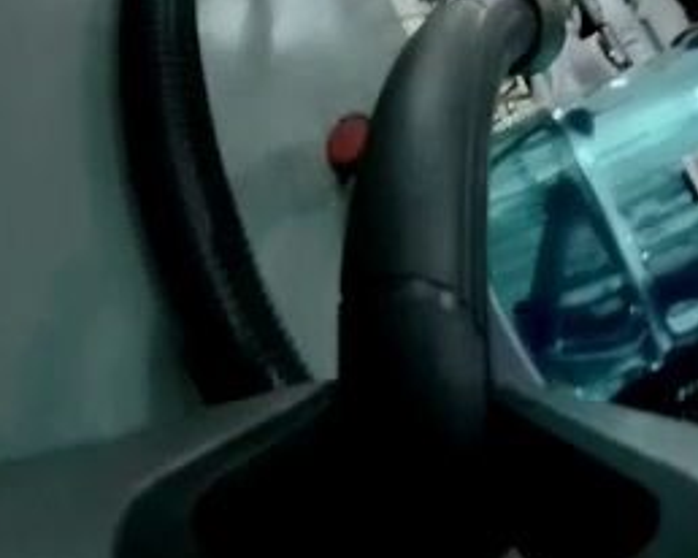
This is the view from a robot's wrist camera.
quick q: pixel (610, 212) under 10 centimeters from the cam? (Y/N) N
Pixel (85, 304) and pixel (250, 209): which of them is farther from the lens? pixel (250, 209)
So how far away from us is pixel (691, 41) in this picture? 20.7 centimeters
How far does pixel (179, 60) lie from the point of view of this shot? 17.0 centimeters
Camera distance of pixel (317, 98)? 33.4 centimeters
